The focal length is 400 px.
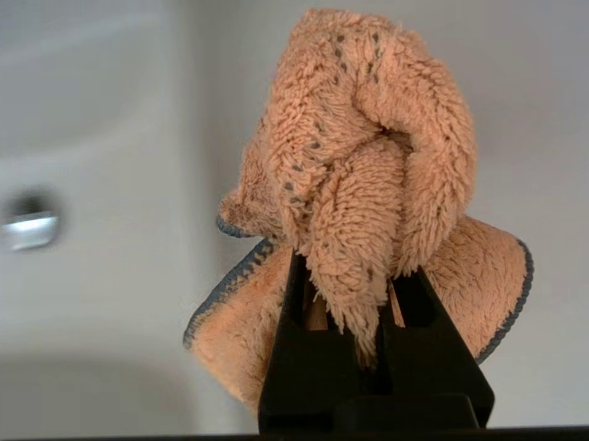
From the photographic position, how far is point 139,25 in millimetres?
274

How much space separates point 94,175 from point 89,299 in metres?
0.129

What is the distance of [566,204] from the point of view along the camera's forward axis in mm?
232

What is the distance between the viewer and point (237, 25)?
0.306m

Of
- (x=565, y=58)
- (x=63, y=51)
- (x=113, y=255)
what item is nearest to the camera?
(x=565, y=58)

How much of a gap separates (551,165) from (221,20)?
10.22 inches

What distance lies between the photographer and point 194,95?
298 millimetres

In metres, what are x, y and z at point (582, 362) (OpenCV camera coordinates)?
(0.180, 0.089, 0.234)

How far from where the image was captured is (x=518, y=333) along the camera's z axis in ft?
0.804

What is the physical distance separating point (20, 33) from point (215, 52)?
0.150 metres

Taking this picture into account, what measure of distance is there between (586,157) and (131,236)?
14.96 inches

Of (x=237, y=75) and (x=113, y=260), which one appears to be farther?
(x=113, y=260)

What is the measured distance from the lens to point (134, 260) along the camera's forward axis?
15.64 inches

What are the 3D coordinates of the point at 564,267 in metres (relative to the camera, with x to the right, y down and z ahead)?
(0.169, 0.029, 0.235)

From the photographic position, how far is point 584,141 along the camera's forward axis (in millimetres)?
225

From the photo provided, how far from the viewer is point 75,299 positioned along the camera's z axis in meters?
0.429

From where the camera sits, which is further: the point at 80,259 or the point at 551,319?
the point at 80,259

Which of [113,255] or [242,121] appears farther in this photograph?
[113,255]

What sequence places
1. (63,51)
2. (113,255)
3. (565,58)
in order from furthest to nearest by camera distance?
(113,255)
(63,51)
(565,58)

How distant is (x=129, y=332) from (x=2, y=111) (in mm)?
224

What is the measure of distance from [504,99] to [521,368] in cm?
17.3

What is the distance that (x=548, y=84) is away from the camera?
0.753 feet

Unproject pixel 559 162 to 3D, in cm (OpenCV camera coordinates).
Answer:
(16.2, -3.6, 23.1)
